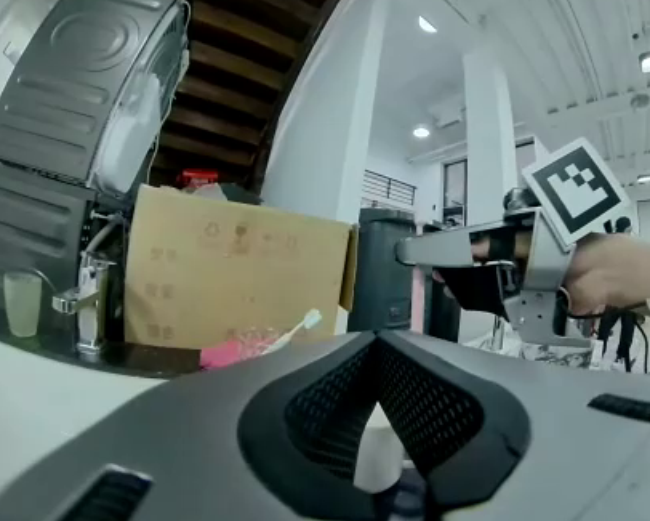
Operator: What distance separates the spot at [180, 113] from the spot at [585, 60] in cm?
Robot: 347 centimeters.
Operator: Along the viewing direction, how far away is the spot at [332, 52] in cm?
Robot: 121 centimeters.
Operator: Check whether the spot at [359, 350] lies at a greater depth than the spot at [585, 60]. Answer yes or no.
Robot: No.
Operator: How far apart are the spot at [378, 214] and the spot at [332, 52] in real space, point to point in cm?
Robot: 114 centimeters.
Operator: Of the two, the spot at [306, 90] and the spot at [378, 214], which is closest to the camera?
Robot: The spot at [378, 214].
